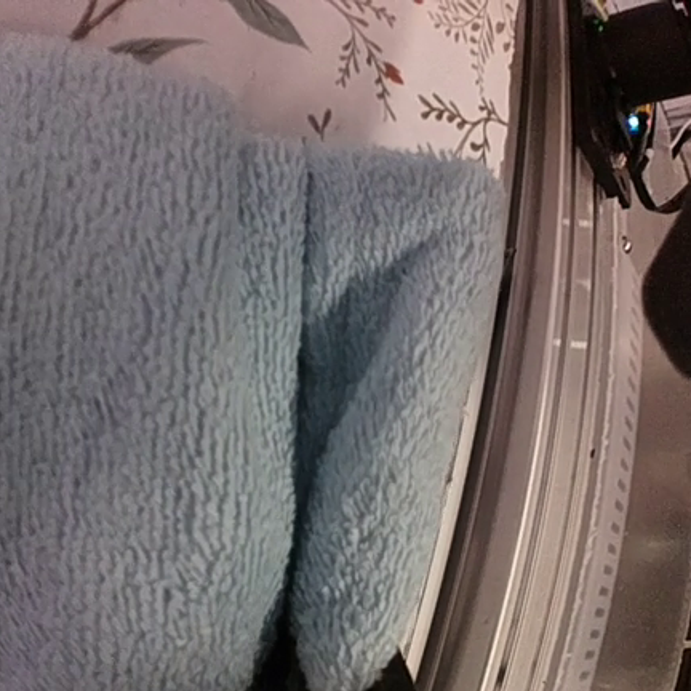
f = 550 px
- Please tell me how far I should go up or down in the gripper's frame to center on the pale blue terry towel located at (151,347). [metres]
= up by 0.061
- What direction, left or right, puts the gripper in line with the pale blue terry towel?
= left
